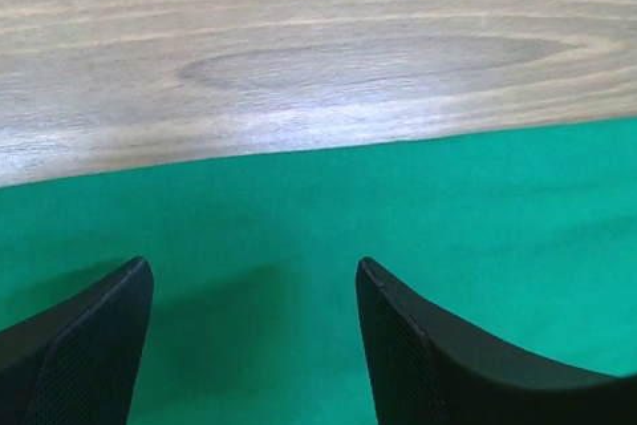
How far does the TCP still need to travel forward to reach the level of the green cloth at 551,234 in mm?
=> 38 millimeters forward.
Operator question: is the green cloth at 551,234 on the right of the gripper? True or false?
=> True
